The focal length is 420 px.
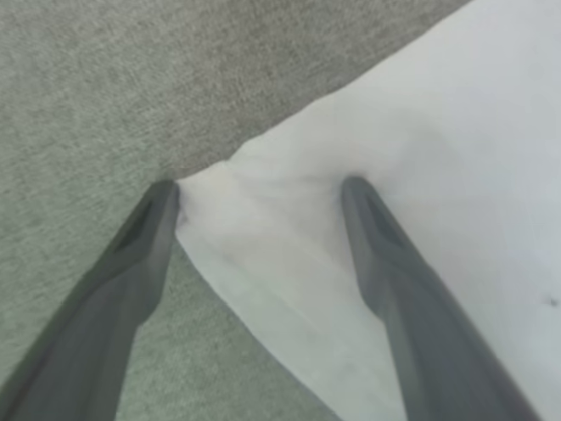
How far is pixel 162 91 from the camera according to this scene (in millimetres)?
90

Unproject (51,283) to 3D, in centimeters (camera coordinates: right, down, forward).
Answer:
(-5.6, 1.8, 10.3)

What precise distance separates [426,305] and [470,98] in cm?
4.5

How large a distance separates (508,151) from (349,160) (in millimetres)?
34

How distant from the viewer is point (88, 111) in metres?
0.09

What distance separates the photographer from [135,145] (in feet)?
0.30

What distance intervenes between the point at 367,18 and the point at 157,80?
0.05 metres

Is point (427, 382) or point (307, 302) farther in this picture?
point (307, 302)

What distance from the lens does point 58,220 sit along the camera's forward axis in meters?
0.10

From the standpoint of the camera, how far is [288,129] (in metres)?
0.09

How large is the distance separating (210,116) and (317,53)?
2.8cm

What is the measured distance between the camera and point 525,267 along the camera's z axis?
0.10 m

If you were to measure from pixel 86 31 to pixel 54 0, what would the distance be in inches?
0.42

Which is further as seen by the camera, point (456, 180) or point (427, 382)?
point (456, 180)

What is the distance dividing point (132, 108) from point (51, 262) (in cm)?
4.3

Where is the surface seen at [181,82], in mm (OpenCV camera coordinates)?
(-22, -28, 89)

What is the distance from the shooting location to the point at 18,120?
0.09 meters

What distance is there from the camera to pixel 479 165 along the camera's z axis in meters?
0.09

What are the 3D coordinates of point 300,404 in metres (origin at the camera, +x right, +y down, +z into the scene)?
(0.004, 0.046, 0.104)

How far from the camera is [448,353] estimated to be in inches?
2.56
